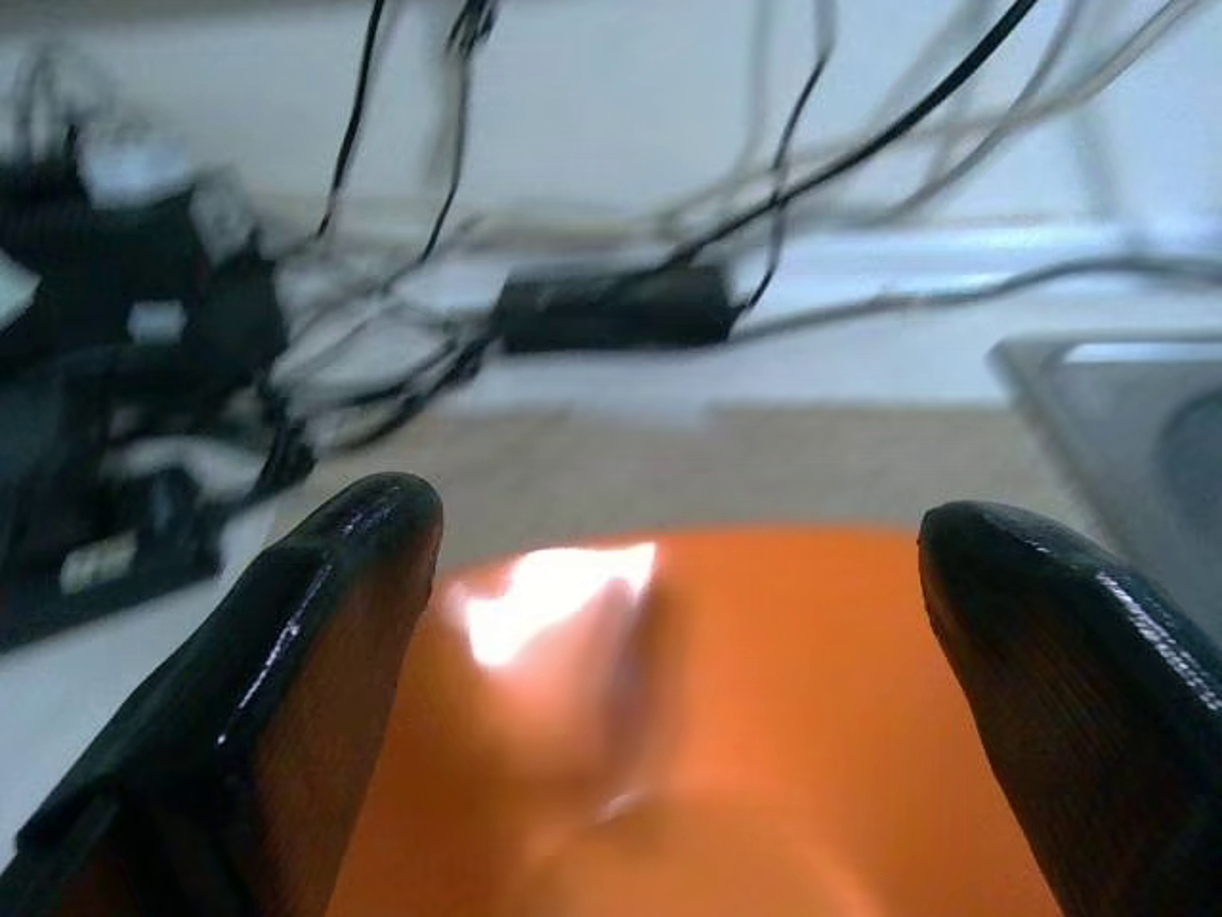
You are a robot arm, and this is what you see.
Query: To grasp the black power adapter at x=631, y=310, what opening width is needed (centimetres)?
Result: 4.4 centimetres
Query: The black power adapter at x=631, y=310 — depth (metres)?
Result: 0.438 metres
